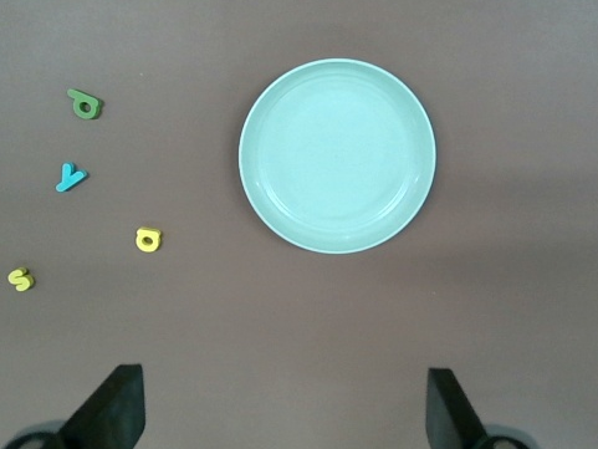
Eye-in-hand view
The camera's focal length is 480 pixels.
depth of point column 512, row 13
A: 21.5 cm
B: 45.8 cm
=> B
depth of point column 204, row 23
A: 47.2 cm
B: 23.0 cm
C: 97.2 cm
D: 11.2 cm
=> A
depth of point column 290, row 223
A: 51.5 cm
B: 33.4 cm
C: 122.6 cm
D: 79.5 cm
=> A
depth of point column 468, row 47
A: 24.5 cm
B: 46.9 cm
=> B
depth of point column 403, row 45
A: 22.6 cm
B: 47.1 cm
C: 32.6 cm
=> B
